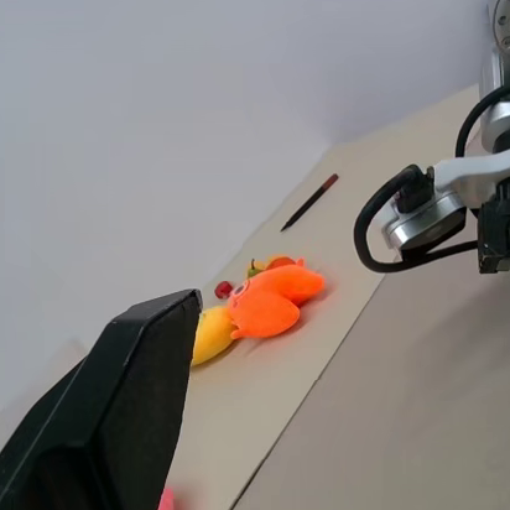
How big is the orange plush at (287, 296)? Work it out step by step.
True size ≈ 10.2 cm
Edges: (230, 315), (323, 285)
Apparent size = √((323 − 230)² + (315 − 285)²) = 98 px
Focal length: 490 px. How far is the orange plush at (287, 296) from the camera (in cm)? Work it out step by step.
Distance = focal length × true size ÷ apparent size = 490 × 10.2 ÷ 98 = 51.0 cm
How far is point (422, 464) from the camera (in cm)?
25.7
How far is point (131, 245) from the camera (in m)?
0.72
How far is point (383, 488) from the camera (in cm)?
26.1
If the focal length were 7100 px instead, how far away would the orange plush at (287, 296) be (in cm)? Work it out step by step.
Distance = focal length × true size ÷ apparent size = 7100 × 10.2 ÷ 98 = 739.0 cm
